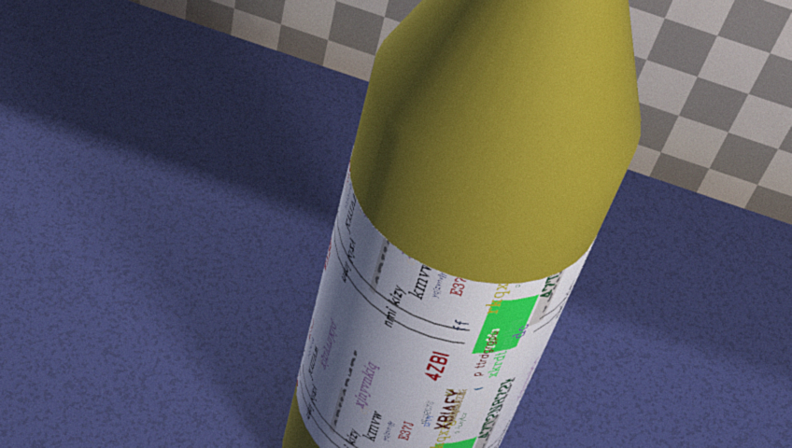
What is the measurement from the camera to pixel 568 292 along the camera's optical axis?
0.387 meters

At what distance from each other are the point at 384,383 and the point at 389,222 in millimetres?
64

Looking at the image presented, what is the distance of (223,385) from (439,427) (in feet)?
0.393

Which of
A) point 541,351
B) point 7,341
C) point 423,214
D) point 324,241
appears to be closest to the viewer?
point 423,214

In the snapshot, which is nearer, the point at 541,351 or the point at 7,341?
the point at 541,351

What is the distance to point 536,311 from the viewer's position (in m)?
0.376

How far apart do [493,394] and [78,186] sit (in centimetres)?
23.3

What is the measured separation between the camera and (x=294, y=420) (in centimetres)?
45.9

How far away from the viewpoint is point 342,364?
40.8 cm

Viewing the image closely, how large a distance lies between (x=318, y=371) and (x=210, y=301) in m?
0.113

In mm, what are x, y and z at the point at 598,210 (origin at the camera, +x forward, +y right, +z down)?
(353, 55, -4)

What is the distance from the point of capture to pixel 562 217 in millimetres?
343

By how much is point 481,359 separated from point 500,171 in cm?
7.7

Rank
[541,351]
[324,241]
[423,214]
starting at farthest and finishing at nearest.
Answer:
[324,241] > [541,351] > [423,214]

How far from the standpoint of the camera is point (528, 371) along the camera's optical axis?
1.349 feet

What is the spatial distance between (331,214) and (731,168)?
0.213m

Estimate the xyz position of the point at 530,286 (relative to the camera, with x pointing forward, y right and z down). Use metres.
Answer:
(0.363, 0.037, 0.017)

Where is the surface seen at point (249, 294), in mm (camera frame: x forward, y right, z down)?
(532, -60, 29)

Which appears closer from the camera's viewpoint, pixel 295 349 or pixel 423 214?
pixel 423 214

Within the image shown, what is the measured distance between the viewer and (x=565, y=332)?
0.551 m

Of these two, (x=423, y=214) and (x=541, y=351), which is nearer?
(x=423, y=214)

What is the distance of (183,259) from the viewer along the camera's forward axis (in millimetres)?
537

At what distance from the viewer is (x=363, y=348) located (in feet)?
1.295
